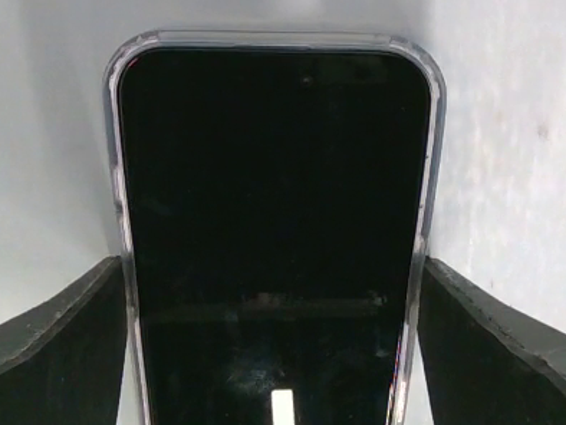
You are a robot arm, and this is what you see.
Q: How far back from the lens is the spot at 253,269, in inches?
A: 5.6
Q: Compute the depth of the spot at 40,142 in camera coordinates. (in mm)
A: 138
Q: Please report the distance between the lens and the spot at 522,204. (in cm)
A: 14.3
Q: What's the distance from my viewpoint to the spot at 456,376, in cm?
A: 11.2
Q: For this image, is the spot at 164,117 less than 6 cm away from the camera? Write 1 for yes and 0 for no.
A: 0
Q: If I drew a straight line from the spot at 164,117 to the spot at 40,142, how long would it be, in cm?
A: 3.6
